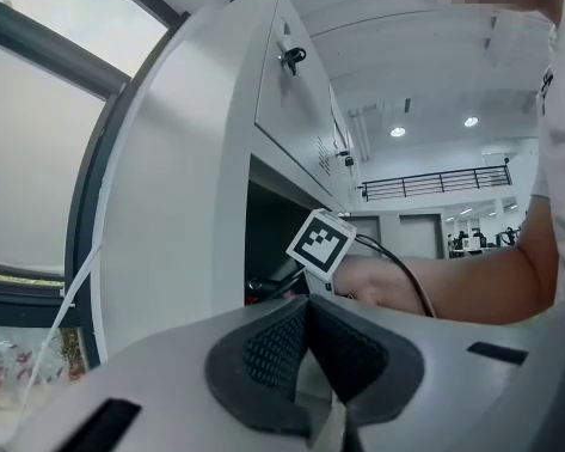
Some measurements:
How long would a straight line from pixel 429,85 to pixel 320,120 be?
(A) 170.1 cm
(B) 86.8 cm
(A) 170.1 cm
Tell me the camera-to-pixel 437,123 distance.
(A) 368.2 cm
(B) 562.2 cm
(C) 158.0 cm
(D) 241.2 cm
(A) 368.2 cm
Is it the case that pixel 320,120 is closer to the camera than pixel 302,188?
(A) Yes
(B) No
(B) No
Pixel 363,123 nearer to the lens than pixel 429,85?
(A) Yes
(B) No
(B) No
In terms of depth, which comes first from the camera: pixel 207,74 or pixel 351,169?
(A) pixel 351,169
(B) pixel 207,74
(B) pixel 207,74
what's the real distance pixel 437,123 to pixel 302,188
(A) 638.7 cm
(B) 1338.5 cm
(A) 638.7 cm
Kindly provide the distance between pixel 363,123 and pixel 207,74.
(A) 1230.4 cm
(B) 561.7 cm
(B) 561.7 cm
